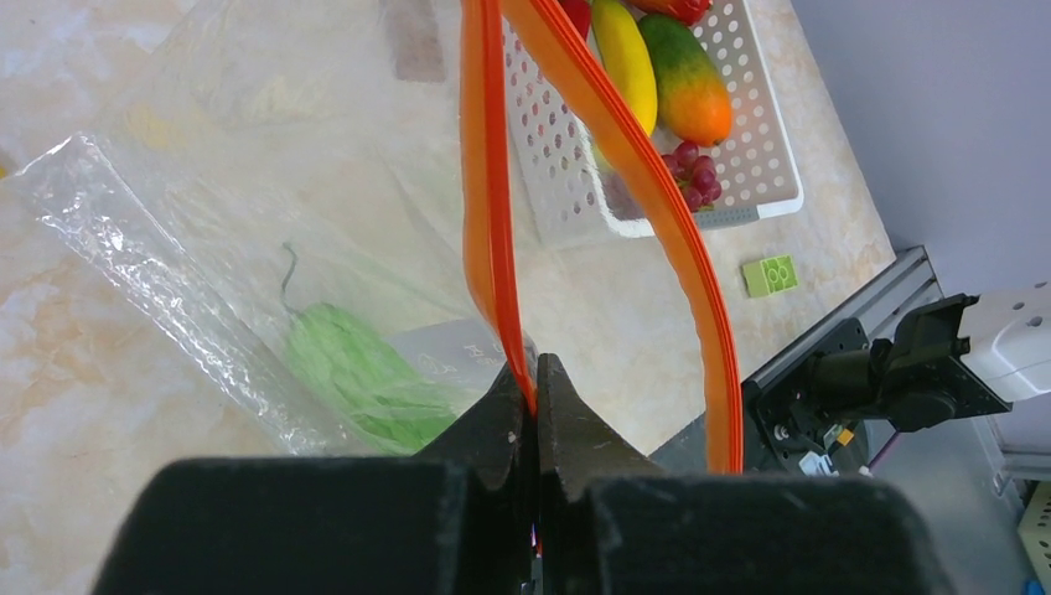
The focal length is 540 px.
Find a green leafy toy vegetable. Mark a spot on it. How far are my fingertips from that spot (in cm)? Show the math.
Where the fingertips would meet: at (534, 367), depth ≈ 14.9 cm
Green leafy toy vegetable: at (341, 360), depth ≈ 30.2 cm
Forward = object depth − fingertip depth = 30.2 − 14.9 = 15.3 cm
Right of the fingertips ≈ -10.9 cm
Down from the fingertips ≈ 1.6 cm
Distance = √(forward² + right² + down²) = √(15.3² + (-10.9)² + 1.6²) = 18.9 cm
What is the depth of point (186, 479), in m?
0.03
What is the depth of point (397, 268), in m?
0.33
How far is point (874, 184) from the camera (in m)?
0.69
